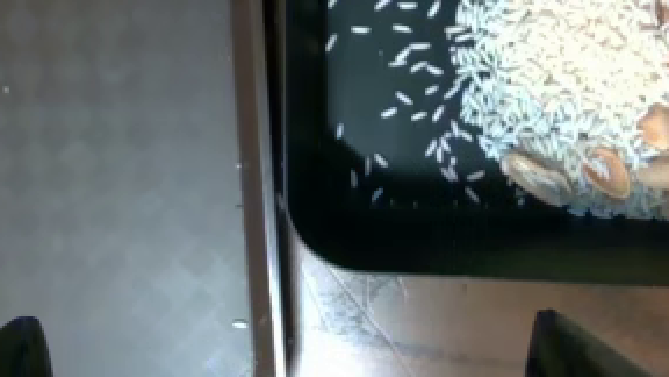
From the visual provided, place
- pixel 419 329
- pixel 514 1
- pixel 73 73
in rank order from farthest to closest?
pixel 419 329
pixel 73 73
pixel 514 1

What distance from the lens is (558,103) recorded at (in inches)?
10.53

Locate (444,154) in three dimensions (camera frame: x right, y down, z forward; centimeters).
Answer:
(4.0, -1.3, 27.8)

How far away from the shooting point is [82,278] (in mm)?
305

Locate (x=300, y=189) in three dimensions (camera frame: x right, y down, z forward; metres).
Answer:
(-0.012, 0.000, 0.272)

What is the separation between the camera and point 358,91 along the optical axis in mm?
274

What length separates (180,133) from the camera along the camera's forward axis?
0.930 feet

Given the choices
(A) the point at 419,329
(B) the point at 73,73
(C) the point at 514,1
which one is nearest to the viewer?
(C) the point at 514,1

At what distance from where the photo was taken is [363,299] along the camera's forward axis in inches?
11.84

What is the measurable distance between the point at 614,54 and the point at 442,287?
4.14 inches

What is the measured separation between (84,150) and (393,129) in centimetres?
12.0

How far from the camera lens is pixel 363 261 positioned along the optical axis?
25.7 centimetres

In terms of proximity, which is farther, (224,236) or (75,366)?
(75,366)

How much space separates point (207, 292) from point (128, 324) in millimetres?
37

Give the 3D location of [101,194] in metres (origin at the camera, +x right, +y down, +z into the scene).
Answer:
(-0.092, 0.002, 0.294)

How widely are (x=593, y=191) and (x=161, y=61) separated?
6.42 inches

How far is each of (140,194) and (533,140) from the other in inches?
5.84

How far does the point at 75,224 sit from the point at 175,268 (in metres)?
0.044

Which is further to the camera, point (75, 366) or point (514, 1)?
point (75, 366)

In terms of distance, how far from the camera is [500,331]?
0.984ft

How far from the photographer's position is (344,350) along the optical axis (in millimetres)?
308

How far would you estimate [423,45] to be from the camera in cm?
26.7
